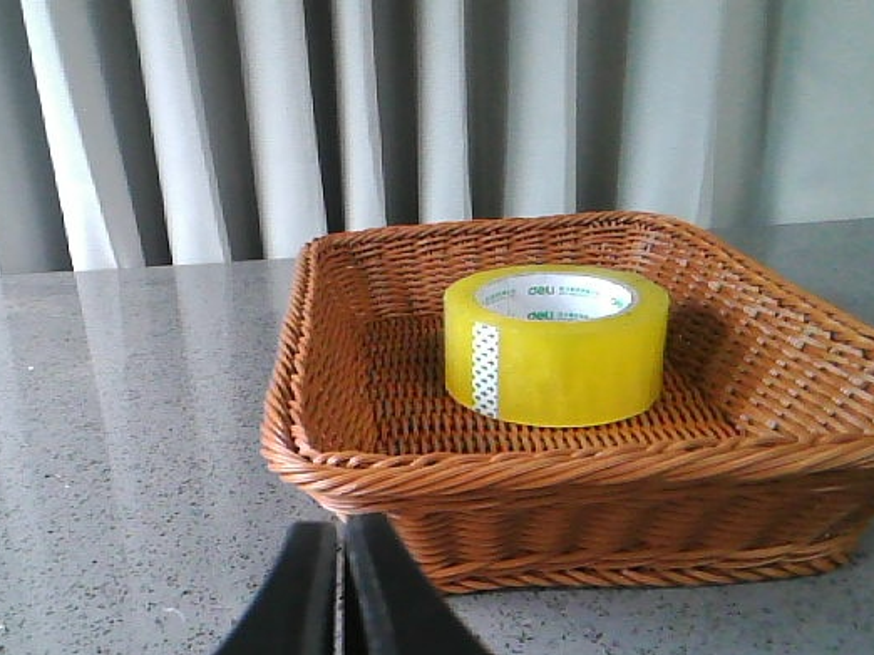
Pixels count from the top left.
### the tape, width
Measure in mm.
Looks like 108 millimeters.

